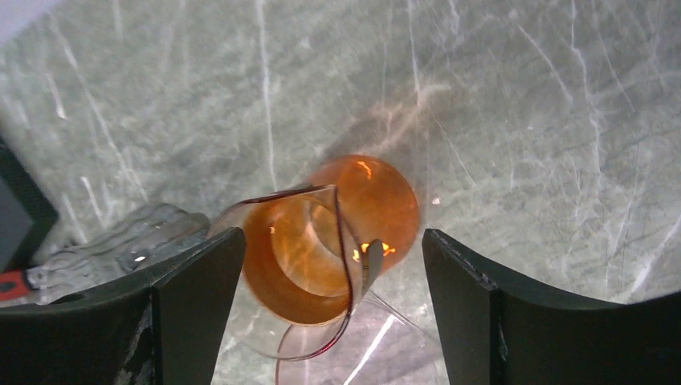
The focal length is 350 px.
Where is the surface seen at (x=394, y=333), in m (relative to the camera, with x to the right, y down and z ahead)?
(0.037, 0.112, 0.272)

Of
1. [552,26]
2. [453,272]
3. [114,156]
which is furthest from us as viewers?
[114,156]

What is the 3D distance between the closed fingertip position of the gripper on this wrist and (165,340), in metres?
0.08

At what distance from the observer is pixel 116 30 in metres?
0.31

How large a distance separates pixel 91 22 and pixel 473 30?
0.34m

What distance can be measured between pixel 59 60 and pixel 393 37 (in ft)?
1.10

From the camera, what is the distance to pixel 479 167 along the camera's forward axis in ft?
0.77

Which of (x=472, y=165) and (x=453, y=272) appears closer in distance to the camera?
(x=453, y=272)

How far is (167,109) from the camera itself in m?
0.31

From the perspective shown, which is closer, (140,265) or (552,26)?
(552,26)

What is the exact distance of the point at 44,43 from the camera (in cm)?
34.4

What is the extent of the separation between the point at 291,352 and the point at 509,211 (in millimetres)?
217

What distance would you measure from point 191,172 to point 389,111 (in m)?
0.19

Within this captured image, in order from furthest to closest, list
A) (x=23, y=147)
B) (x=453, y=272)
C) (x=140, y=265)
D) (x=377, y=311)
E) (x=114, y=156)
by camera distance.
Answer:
(x=23, y=147), (x=114, y=156), (x=377, y=311), (x=140, y=265), (x=453, y=272)

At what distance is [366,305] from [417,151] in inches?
5.01

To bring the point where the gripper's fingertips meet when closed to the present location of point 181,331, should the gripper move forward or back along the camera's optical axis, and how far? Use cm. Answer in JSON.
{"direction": "back", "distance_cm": 5.9}

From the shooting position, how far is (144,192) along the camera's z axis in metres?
0.33

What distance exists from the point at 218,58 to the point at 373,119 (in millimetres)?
140

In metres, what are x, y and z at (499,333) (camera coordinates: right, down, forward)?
(0.032, 0.030, 0.073)

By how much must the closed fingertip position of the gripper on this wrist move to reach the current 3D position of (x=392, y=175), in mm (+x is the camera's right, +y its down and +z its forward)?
(38, -30, 98)

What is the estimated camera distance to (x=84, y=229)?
1.213ft

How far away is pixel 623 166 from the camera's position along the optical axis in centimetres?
20.7

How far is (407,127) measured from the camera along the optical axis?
9.60 inches

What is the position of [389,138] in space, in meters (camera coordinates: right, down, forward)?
(0.031, -0.038, 0.249)

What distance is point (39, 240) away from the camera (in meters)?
0.39

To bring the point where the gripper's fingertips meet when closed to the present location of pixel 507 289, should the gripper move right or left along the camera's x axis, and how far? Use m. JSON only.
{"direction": "right", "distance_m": 0.042}

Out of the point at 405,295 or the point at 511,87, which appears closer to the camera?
the point at 511,87
